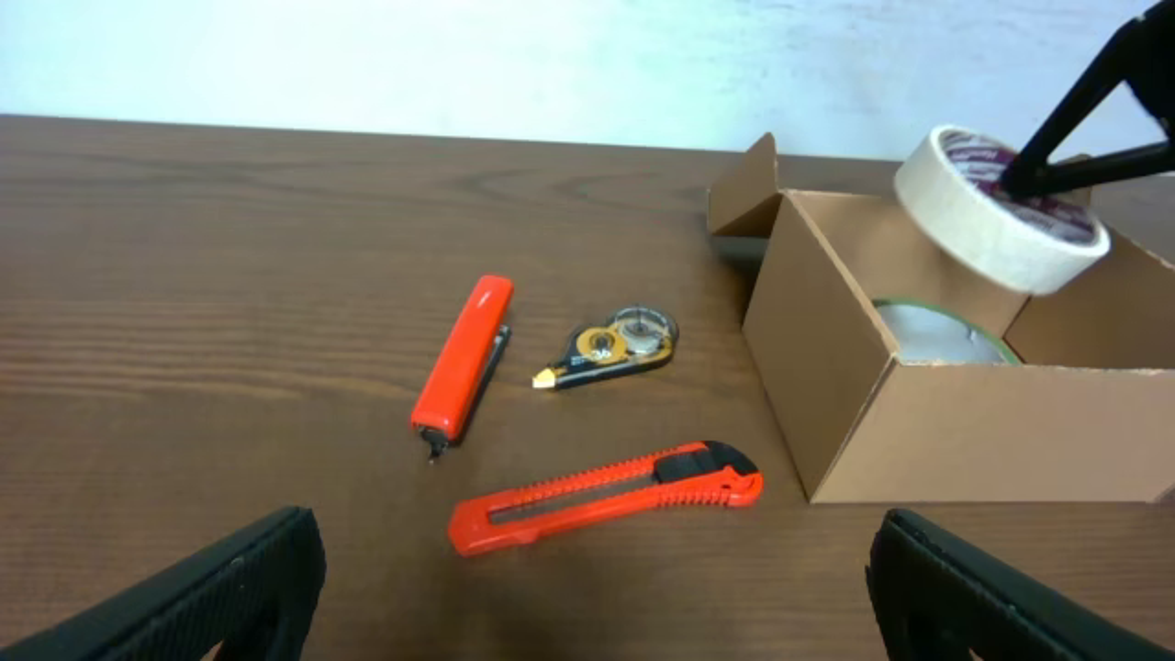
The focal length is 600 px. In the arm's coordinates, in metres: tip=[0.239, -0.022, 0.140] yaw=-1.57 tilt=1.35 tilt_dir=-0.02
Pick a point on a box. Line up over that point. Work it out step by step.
Box: pixel (1051, 428)
Spot straight below the gripper: below the image
Error right in the image ≈ 0.207 m
Error up in the image ≈ 0.121 m
Image right, in the arm's axes = (cos(yaw), sin(yaw)) = (cos(-1.57), sin(-1.57)) = (0.001, -1.000)
Image up, in the arm's axes = (-sin(yaw), cos(yaw)) = (1.000, 0.001)
Move = error right × image right + error up × image up = 0.207 × (0.001, -1.000) + 0.121 × (1.000, 0.001) = (0.121, -0.207) m
Goal = tip + move = (0.239, -0.022) + (0.121, -0.207) = (0.360, -0.229) m
Length of the move = √(0.121² + (-0.207)²) = 0.240 m
Lined up before the move (within 0.02 m)? 0.240 ≥ 0.02, so no
